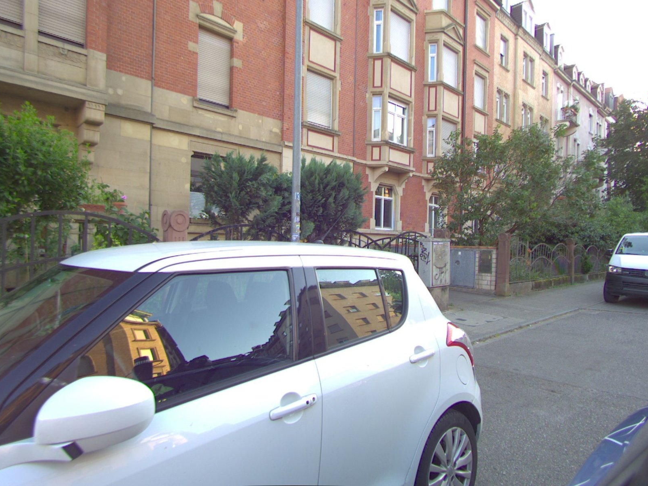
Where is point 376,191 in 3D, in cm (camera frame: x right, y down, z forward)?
(268, -254, 2086)

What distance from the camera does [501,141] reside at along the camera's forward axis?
485 inches

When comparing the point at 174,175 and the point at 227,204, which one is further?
the point at 174,175

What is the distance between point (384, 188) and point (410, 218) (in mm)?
2125

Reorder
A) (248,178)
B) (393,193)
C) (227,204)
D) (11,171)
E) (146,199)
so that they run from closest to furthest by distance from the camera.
(11,171), (227,204), (248,178), (146,199), (393,193)

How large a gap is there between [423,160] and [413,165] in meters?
1.04

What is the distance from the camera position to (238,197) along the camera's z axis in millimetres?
5710

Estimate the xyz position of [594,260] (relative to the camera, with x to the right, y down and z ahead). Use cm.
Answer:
(1149, 71, 1808)

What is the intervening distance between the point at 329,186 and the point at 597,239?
19158 millimetres

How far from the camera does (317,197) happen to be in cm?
652

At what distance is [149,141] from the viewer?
10139 mm

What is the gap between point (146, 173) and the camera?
10.1 m

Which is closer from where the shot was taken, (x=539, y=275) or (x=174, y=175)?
(x=174, y=175)

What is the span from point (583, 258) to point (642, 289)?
731 cm

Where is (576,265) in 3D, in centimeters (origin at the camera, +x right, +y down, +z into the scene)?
(976, 82, 1638)

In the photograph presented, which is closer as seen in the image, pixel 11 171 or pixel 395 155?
pixel 11 171

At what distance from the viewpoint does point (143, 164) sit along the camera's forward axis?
10047 millimetres

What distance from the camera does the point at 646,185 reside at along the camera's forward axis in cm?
2984

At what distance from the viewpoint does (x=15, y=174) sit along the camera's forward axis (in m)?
3.68

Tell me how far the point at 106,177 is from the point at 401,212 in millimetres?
12762

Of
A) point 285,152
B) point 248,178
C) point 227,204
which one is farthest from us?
point 285,152

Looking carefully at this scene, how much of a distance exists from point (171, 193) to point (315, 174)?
5991 mm

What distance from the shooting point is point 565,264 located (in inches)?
711
